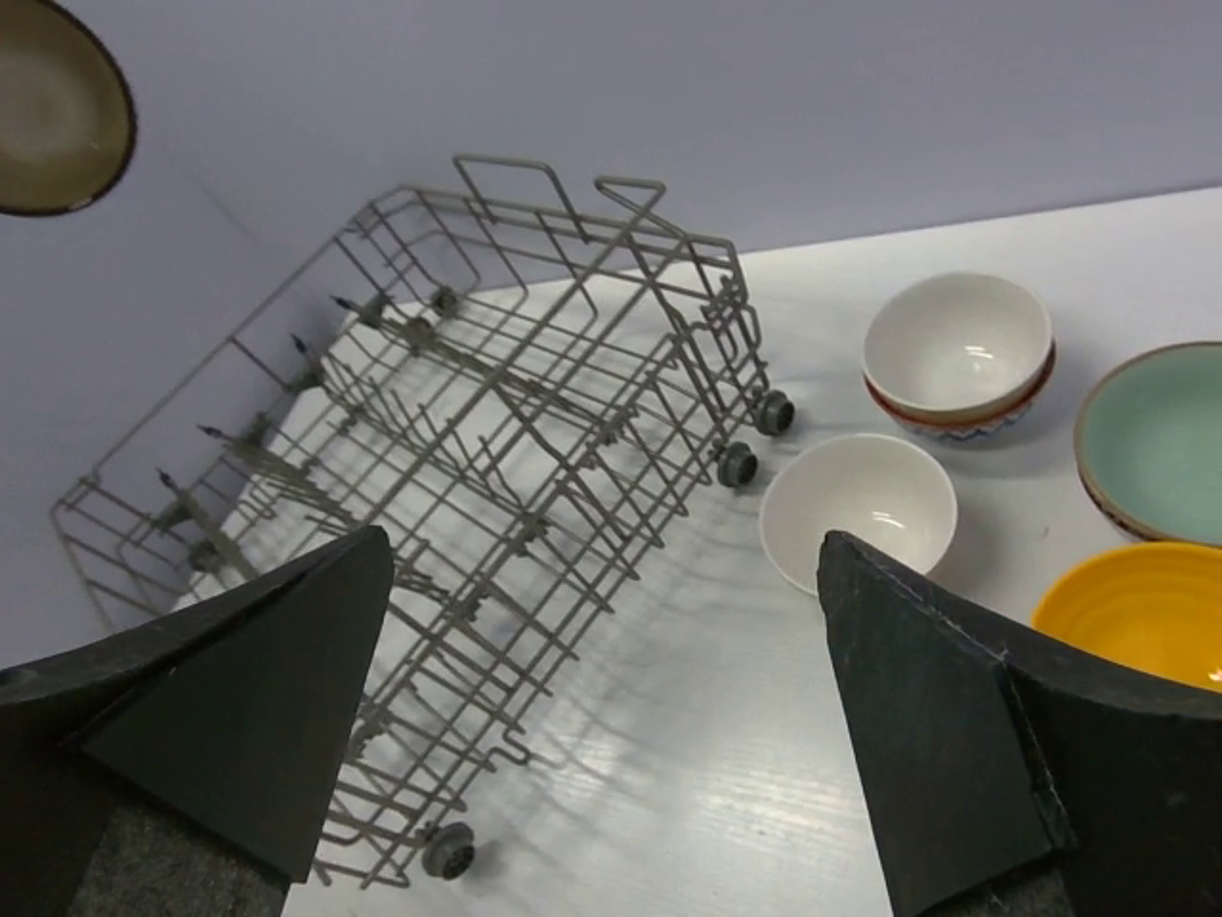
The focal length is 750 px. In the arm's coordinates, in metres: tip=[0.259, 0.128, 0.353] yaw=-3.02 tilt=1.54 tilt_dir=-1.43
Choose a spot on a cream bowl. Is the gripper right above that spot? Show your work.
Cream bowl: at (957, 348)
Spot straight below the gripper: (896, 852)
Gap right in the picture ~ 0.109 m
Gap up in the picture ~ 0.301 m
Picture right, in the arm's axes = (cos(yaw), sin(yaw)) = (cos(-3.02), sin(-3.02)) = (-0.993, -0.121)
Picture up, in the arm's axes = (-sin(yaw), cos(yaw)) = (0.121, -0.993)
Move = gap right * picture right + gap up * picture up = 0.109 * (-0.993, -0.121) + 0.301 * (0.121, -0.993) = (-0.072, -0.312) m
New position = tip + move = (0.259, 0.128) + (-0.072, -0.312) = (0.187, -0.184) m
Length of the move = sqrt((-0.072)**2 + (-0.312)**2) = 0.320 m
Lined up (within 0.02 m)? 0.320 >= 0.02, so no
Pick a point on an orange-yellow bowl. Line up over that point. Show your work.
Orange-yellow bowl: at (1138, 606)
Spot straight below the gripper: (896, 852)
Gap right in the picture ~ 0.143 m
Gap up in the picture ~ 0.086 m
Picture right, in the arm's axes = (cos(yaw), sin(yaw)) = (cos(-3.02), sin(-3.02)) = (-0.993, -0.121)
Picture up, in the arm's axes = (-sin(yaw), cos(yaw)) = (0.121, -0.993)
Move = gap right * picture right + gap up * picture up = 0.143 * (-0.993, -0.121) + 0.086 * (0.121, -0.993) = (-0.132, -0.103) m
New position = tip + move = (0.259, 0.128) + (-0.132, -0.103) = (0.127, 0.025) m
Length of the move = sqrt((-0.132)**2 + (-0.103)**2) = 0.167 m
Already lined up (within 0.02 m)? 0.167 >= 0.02, so no
